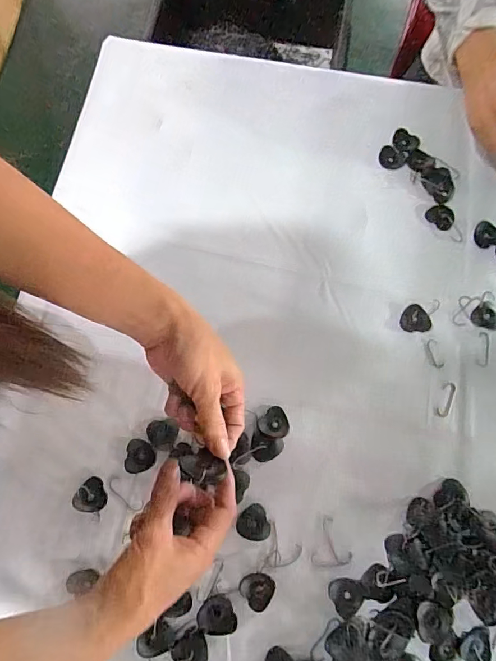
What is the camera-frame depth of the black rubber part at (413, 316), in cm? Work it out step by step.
Opposite edges: (399, 323), (432, 323)
Real span across the view: about 4.0 cm
Span in the image = 432 - 399 = 33 px
Focal length: about 430 px
Depth = focal length * real span / span in the image = 430 * 4.0 / 33 = 52.1 cm
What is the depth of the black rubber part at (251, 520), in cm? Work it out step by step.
Opposite edges: (253, 503), (253, 541)
Real span across the view: about 4.1 cm
Span in the image = 541 - 503 = 38 px
Depth = focal length * real span / span in the image = 430 * 4.1 / 38 = 46.4 cm
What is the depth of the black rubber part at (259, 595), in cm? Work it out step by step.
Opposite edges: (256, 572), (256, 612)
Real span across the view: about 4.1 cm
Span in the image = 612 - 572 = 40 px
Depth = focal length * real span / span in the image = 430 * 4.1 / 40 = 44.1 cm
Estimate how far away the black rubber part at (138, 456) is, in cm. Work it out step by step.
Opposite edges: (138, 438), (138, 474)
Real span across the view: about 3.9 cm
Span in the image = 474 - 438 = 36 px
Depth = focal length * real span / span in the image = 430 * 3.9 / 36 = 46.6 cm
